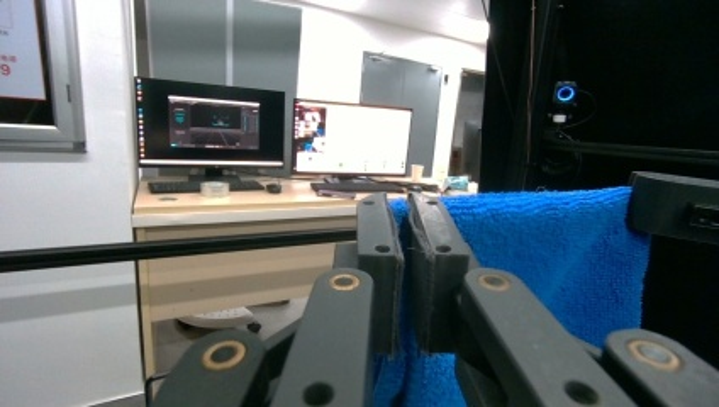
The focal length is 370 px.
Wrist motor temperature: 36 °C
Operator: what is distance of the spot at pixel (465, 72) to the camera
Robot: 5229 millimeters
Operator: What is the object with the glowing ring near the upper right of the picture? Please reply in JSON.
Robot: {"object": "small dark device with a glowing blue ring"}
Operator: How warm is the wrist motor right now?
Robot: The wrist motor is at 36 °C.
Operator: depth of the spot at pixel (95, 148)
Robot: 1059 millimeters
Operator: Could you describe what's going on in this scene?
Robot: A dark two-fingered gripper reaches forward in front of a bright blue towel that hangs at the right. Behind it, in what looks like an office or lab, a light wooden desk holds two switched-on monitors and keyboards. The walls on the left are white, while the area at the far right is very dark.
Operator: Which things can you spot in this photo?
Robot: I can spot a gripper, a blue towel, two monitors, keyboards, a mouse, a desk, a cup and a black horizontal bar.
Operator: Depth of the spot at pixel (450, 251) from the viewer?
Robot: 77 millimeters
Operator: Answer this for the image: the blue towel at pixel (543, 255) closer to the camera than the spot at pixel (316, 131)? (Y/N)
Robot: Y
